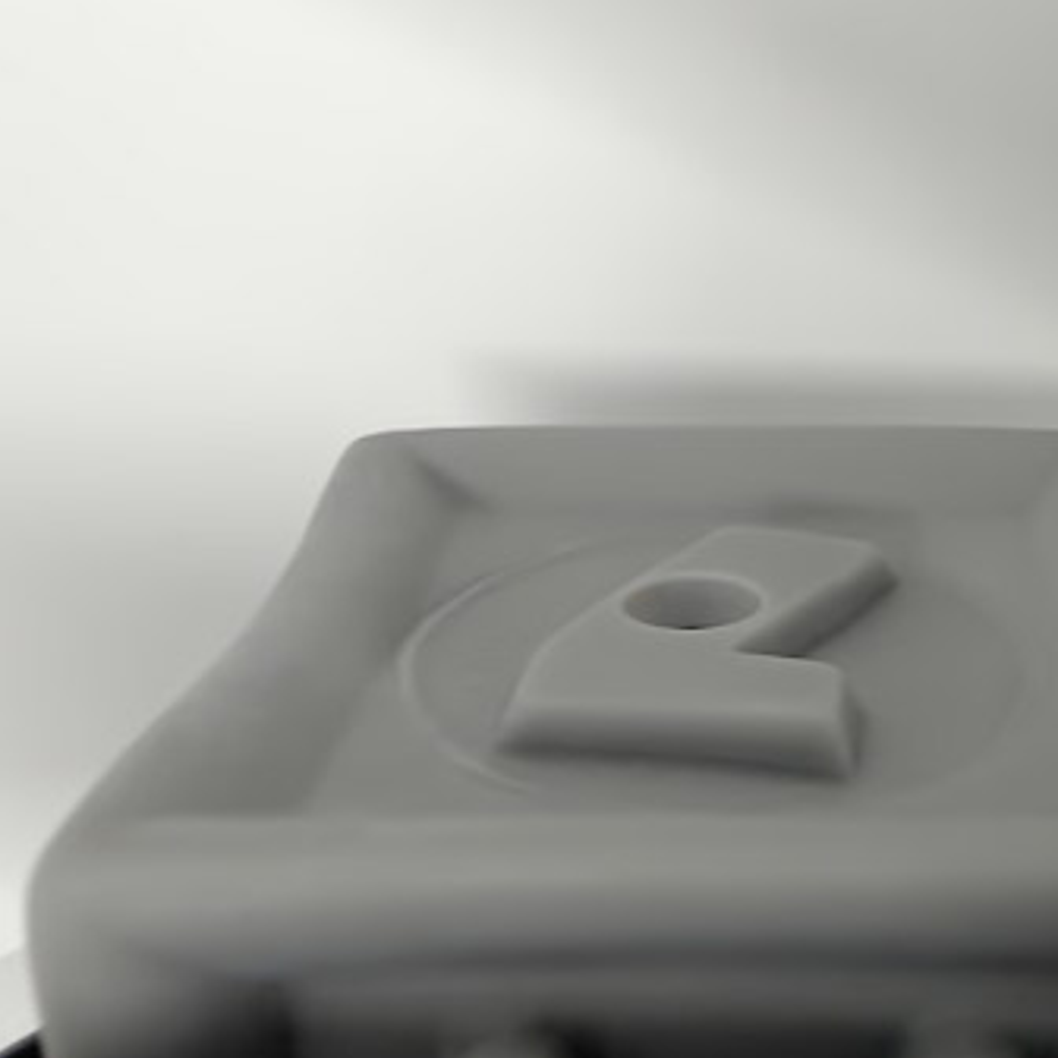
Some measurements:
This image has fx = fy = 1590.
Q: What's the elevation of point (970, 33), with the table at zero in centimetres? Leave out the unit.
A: 0.0
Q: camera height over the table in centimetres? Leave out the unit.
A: 12.8
